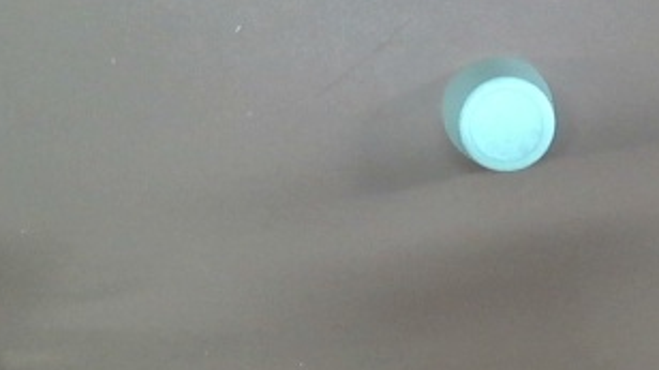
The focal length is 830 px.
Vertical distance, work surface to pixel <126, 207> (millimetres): 0
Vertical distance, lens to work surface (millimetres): 570
